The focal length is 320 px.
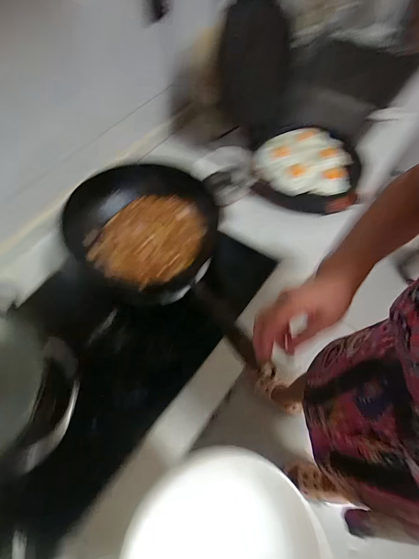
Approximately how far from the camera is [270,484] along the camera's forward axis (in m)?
0.311

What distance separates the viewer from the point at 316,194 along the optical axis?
794 mm

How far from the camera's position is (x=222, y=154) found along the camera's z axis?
863 millimetres

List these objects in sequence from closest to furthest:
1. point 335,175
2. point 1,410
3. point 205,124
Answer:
point 1,410, point 335,175, point 205,124

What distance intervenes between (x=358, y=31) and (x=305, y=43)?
0.682 feet

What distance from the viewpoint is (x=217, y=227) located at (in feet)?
2.492

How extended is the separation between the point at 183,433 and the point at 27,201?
68.2cm

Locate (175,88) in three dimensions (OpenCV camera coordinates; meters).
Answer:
(-0.106, -0.587, 0.971)

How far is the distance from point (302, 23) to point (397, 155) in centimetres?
77.6

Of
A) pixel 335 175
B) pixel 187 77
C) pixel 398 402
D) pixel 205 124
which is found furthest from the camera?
pixel 205 124

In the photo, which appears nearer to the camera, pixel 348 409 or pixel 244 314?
pixel 348 409

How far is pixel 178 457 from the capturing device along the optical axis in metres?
0.559

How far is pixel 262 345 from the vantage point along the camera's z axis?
13.35 inches

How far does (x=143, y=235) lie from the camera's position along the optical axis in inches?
26.99

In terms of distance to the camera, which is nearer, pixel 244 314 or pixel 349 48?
pixel 244 314

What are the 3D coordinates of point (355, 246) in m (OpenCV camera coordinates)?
(0.189, -0.043, 0.410)

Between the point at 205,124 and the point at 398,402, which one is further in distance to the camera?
the point at 205,124

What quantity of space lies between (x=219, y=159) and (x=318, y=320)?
655 millimetres

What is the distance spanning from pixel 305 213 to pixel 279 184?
10.1 centimetres

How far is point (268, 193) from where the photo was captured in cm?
79.6

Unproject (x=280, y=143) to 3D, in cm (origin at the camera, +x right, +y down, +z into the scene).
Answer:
(19.8, -38.0, 88.2)

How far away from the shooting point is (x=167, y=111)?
1038mm

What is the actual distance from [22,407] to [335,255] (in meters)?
0.586
